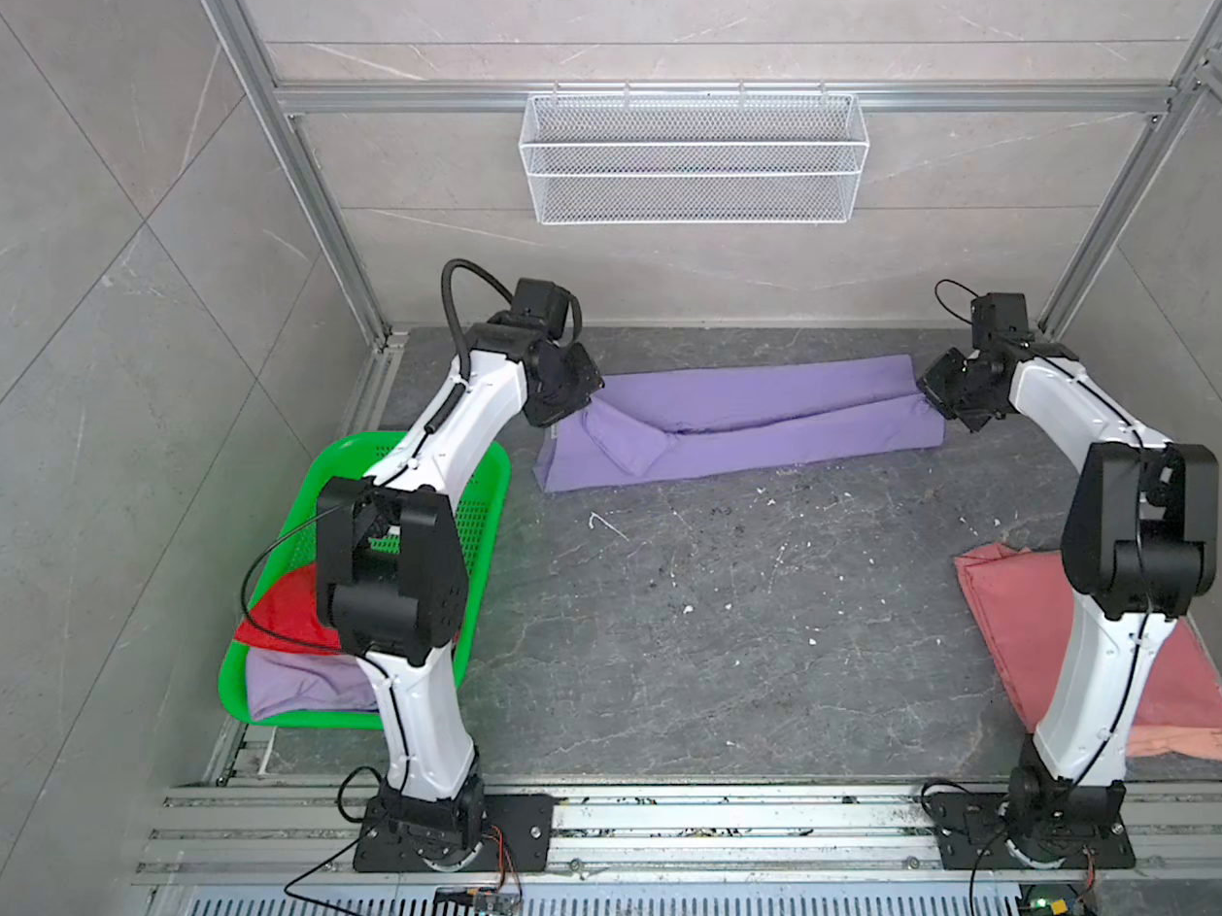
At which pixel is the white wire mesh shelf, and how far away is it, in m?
(801, 165), 0.898 m
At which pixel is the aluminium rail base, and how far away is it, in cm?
(220, 865), 73.9 cm
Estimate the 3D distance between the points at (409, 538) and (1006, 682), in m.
0.70
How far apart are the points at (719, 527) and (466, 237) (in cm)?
60.1
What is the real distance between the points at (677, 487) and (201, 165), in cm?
71.2
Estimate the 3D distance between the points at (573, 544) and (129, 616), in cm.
48.4
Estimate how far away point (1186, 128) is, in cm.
95.0
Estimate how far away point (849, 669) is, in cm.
86.2
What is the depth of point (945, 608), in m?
0.92
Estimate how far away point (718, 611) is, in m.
0.91
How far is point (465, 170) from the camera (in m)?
1.03
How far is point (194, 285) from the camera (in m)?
0.81
